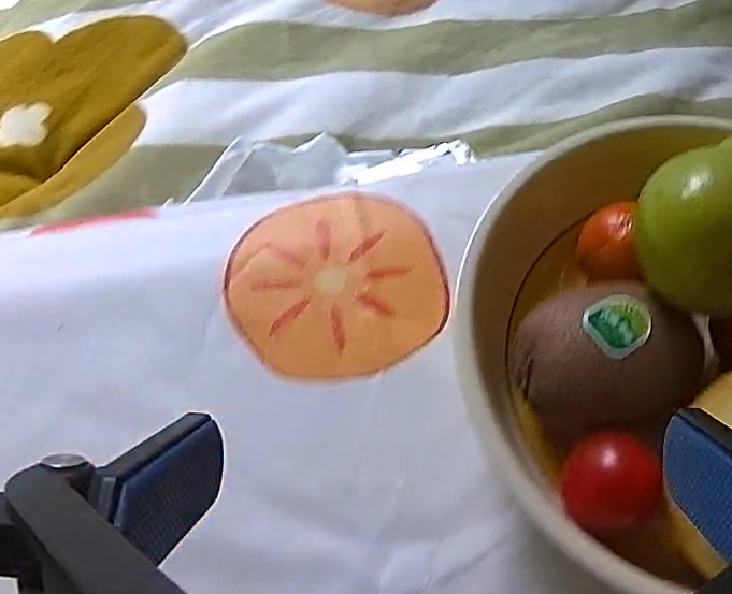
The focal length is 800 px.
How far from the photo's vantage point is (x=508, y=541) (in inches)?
9.21

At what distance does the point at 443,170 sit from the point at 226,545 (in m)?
0.17

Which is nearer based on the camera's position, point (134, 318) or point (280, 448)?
point (280, 448)

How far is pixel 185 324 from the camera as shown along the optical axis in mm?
281

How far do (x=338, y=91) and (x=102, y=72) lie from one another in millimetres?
203

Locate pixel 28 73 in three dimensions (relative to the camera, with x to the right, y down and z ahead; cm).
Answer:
(-29.5, -18.6, 63.0)

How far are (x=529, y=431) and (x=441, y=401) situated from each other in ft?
0.13

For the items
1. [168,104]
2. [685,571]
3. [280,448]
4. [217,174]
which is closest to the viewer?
[685,571]

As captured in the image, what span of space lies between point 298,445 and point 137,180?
339mm

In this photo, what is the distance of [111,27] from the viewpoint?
652 millimetres

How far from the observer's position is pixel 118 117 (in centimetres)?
59.7

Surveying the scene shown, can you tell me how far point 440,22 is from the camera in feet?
2.17

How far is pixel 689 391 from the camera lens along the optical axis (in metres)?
0.23

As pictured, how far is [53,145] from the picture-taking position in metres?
0.59

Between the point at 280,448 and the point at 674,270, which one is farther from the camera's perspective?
the point at 280,448

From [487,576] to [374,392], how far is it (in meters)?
0.07

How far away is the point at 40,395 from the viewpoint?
0.27 meters

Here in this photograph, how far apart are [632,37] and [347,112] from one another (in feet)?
0.86

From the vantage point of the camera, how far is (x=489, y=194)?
31.3 centimetres

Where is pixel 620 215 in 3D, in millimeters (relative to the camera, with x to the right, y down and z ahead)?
(87, -28, 265)

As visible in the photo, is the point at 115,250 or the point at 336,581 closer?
the point at 336,581

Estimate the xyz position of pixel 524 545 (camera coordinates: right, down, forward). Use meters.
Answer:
(0.047, 0.076, 0.233)

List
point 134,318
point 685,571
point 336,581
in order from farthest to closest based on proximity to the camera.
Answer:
point 134,318 > point 336,581 > point 685,571
